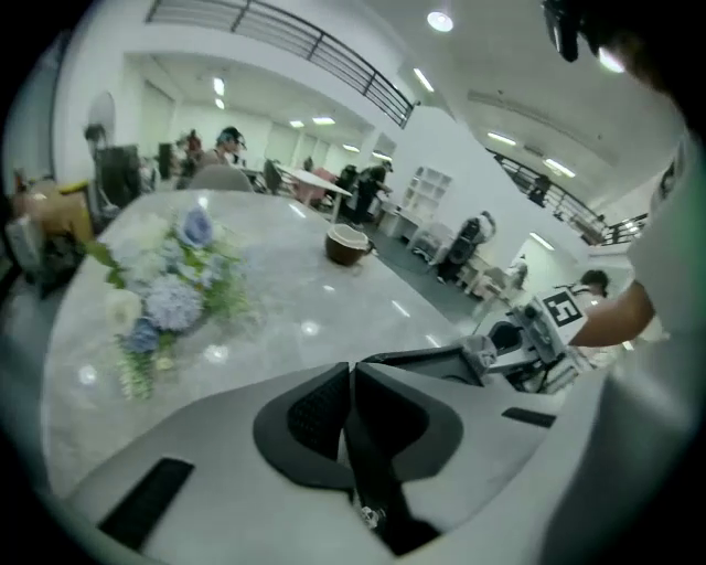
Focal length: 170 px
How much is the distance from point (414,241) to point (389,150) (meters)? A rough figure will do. about 2.45 m
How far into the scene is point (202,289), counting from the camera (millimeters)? about 148 mm
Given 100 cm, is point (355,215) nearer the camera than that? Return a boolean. false
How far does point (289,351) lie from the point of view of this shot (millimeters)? about 182 mm
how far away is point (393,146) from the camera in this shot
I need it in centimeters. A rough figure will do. about 342 cm
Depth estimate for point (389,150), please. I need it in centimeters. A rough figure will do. about 350 cm
